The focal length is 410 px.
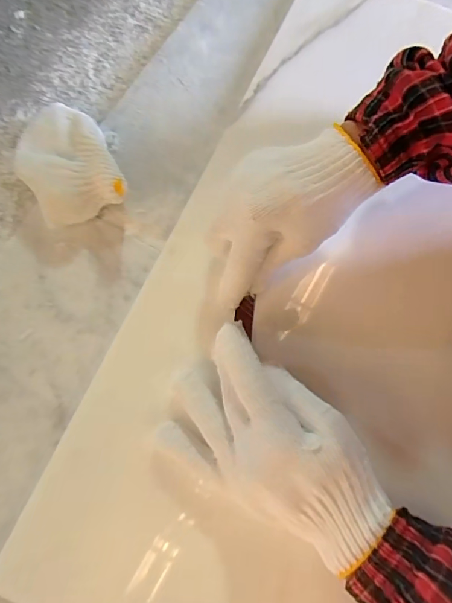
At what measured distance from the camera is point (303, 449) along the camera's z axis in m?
0.254

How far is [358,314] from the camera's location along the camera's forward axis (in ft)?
1.070

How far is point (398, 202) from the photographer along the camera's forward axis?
0.338 m

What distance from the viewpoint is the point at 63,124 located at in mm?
375

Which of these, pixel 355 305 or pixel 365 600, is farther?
pixel 355 305

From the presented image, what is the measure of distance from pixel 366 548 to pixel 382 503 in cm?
2.8

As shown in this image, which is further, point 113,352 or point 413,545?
point 113,352

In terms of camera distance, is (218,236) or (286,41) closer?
(218,236)

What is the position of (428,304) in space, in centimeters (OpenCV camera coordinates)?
(16.9, 0.2, 31.9)

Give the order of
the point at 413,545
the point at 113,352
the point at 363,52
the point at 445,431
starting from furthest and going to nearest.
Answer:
the point at 363,52 > the point at 113,352 > the point at 445,431 > the point at 413,545

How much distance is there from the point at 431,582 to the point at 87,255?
1.103 feet

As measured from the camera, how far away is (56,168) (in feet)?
1.165

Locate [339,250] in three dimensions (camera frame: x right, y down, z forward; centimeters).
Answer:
(9.6, -4.3, 32.9)

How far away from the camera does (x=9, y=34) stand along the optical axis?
1.442ft

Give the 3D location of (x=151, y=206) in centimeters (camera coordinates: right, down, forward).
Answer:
(-6.3, -8.6, 37.2)

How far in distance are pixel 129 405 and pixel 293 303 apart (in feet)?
0.489

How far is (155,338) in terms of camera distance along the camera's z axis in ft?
1.117

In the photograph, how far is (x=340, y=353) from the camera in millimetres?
323

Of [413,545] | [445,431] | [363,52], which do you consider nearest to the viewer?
[413,545]

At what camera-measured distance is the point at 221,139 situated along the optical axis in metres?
0.369

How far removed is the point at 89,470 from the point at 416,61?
364 millimetres

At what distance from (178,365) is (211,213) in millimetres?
121

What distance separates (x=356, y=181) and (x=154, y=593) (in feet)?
1.044
